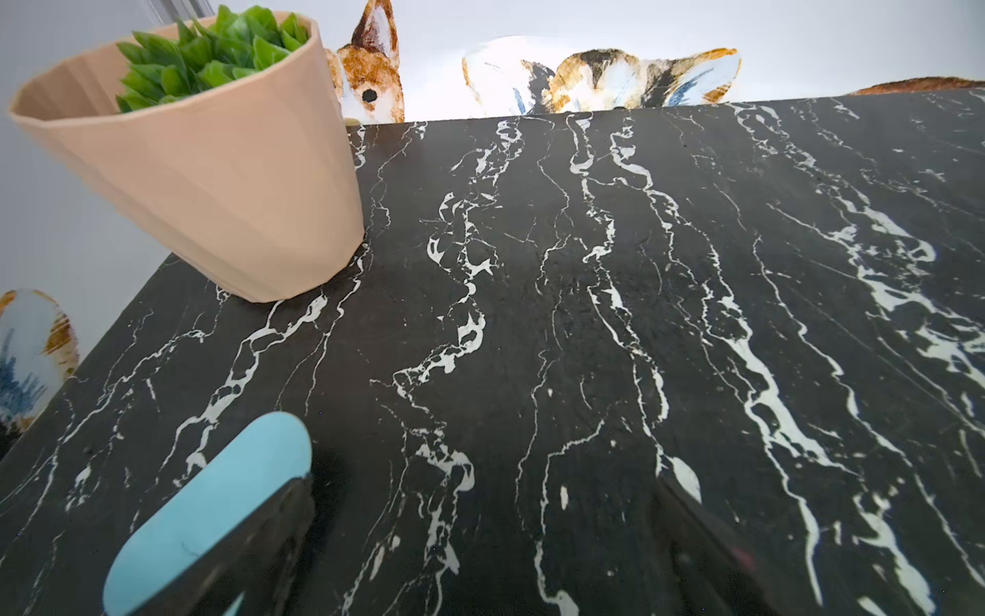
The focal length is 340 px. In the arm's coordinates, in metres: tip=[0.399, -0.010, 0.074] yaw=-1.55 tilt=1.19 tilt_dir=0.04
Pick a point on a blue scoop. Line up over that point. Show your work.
Blue scoop: pixel (212, 507)
Spot straight below the gripper: (491, 538)
Gap right in the image ~ -0.114 m
Gap up in the image ~ 0.008 m
Image right, in the arm's axes = (cos(yaw), sin(yaw)) = (cos(-1.55), sin(-1.55)) = (0.021, -1.000)
Image up, in the arm's axes = (-sin(yaw), cos(yaw)) = (1.000, 0.021)
Move = gap right * image right + gap up * image up = -0.114 * (0.021, -1.000) + 0.008 * (1.000, 0.021) = (0.006, 0.114) m
Target = tip + move = (0.399, -0.010) + (0.006, 0.114) = (0.405, 0.104) m
Length of the move = sqrt(0.006**2 + 0.114**2) = 0.114 m
Already lined up (within 0.02 m)? 0.114 >= 0.02, so no
